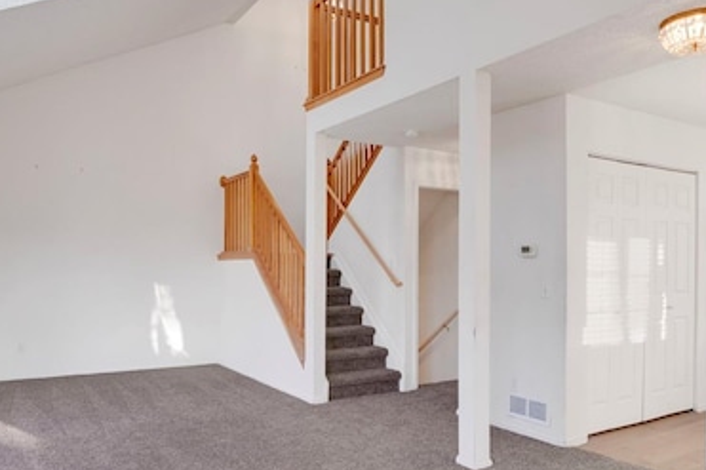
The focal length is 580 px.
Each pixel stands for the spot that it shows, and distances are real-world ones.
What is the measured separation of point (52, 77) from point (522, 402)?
19.7 ft

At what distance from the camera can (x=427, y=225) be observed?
6.49 m

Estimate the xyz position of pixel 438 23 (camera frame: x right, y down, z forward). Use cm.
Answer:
(55, -135, 385)

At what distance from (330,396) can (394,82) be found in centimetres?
282

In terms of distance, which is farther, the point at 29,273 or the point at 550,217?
the point at 29,273

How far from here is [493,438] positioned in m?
4.13

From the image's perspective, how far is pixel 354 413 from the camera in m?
4.78

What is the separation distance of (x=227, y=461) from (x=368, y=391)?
213cm

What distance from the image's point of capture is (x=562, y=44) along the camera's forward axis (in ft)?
10.4

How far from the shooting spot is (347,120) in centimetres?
470

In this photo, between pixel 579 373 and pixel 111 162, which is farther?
pixel 111 162

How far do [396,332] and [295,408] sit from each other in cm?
144

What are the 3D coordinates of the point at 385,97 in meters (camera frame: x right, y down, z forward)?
(0.23, -0.98, 4.26)

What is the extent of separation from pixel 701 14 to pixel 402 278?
358 centimetres

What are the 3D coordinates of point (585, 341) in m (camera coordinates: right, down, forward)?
(1.69, 0.78, 4.19)

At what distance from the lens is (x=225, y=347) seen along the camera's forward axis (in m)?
7.12

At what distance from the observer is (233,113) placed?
7776 mm

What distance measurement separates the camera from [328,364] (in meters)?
5.62

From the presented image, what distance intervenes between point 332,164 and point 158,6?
246 cm

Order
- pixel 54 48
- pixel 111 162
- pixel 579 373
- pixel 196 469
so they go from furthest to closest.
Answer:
pixel 111 162 > pixel 54 48 > pixel 579 373 > pixel 196 469

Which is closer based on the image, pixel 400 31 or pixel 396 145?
pixel 400 31

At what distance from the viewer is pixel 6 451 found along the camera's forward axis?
372 centimetres

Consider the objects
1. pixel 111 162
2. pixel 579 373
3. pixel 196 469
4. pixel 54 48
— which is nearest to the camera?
pixel 196 469
